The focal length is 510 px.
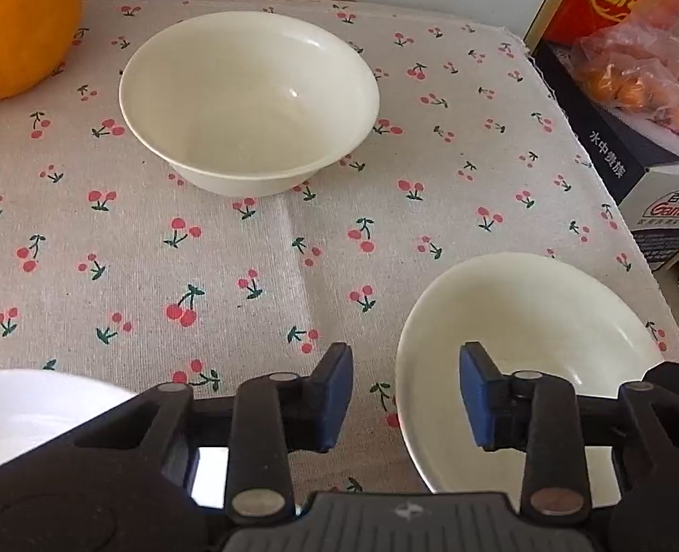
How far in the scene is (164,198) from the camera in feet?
0.698

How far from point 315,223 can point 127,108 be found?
0.095m

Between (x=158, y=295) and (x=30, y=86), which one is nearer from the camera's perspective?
(x=158, y=295)

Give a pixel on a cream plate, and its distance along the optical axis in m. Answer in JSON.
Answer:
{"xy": [554, 318], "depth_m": 0.187}

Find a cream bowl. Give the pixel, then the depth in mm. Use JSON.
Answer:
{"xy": [248, 101], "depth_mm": 243}

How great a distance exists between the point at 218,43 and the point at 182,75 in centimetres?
2.5

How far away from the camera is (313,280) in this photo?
8.13 inches

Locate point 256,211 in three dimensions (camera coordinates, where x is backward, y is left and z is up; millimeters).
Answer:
(-219, 37, 28)

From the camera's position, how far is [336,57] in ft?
0.736

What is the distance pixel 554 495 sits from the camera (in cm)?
5.9

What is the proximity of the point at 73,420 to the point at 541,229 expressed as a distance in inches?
9.03

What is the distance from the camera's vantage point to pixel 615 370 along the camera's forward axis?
178 mm

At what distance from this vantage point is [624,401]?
8.6 centimetres

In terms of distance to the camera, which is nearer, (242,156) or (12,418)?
(12,418)

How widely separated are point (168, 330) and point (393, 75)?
0.206 m

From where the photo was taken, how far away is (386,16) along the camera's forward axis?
1.080 feet

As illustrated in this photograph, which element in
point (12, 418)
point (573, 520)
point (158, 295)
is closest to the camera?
point (573, 520)

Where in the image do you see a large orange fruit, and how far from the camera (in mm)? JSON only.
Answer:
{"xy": [3, 9], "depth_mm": 171}

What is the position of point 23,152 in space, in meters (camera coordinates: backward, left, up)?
(-0.208, 0.157, 0.055)

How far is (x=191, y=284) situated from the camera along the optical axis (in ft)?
0.639
